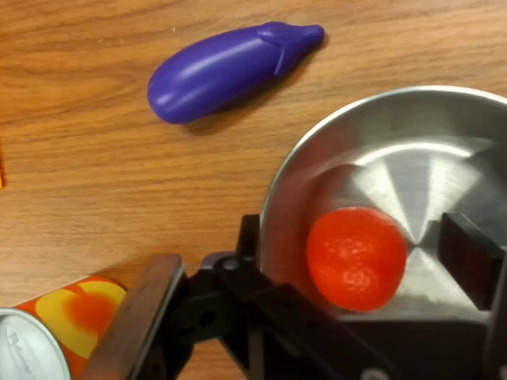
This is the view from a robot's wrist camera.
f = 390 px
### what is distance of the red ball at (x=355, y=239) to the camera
~6.4 inches.

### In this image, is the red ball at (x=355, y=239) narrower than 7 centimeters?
Yes.

